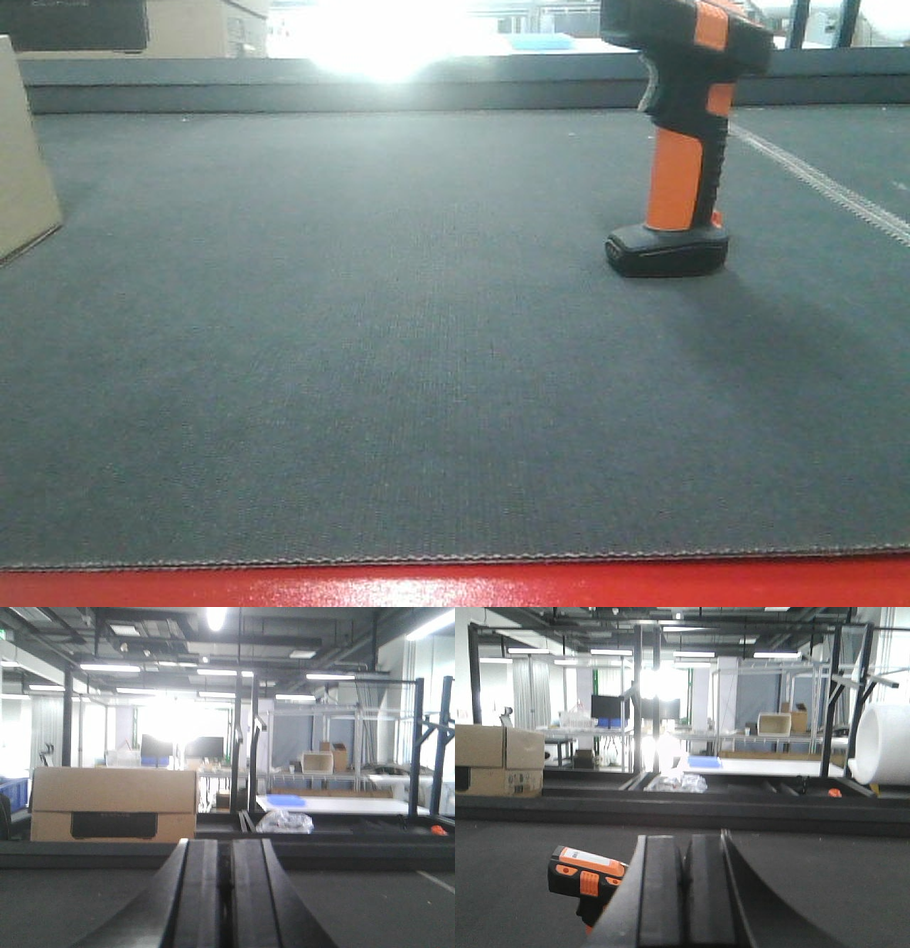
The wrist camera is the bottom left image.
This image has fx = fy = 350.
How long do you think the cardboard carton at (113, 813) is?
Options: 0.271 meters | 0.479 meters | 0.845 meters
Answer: 0.479 meters
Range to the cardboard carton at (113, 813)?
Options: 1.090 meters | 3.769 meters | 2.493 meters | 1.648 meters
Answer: 1.090 meters
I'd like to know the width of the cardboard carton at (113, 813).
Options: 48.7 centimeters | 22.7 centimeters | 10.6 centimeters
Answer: 22.7 centimeters
